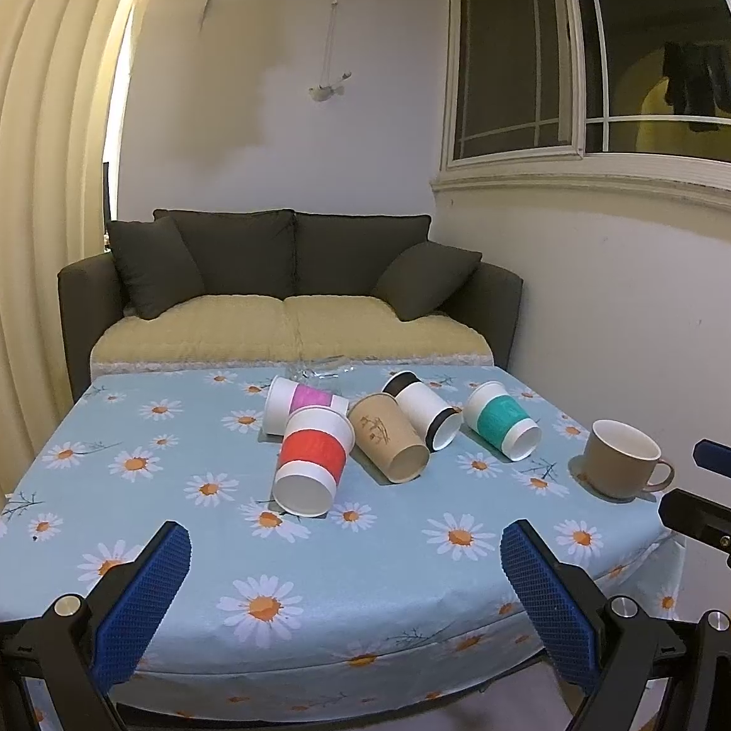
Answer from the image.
Which side of the brown cup near (383, 429), left or right in the camera view, faces away from the teal-banded cup near (495, 414)?
Answer:
Left.
If a caption for this image read 'the teal-banded cup near (495, 414) is on the right, the brown cup near (383, 429) is on the left', would the caption contain an error?
Answer:
No.
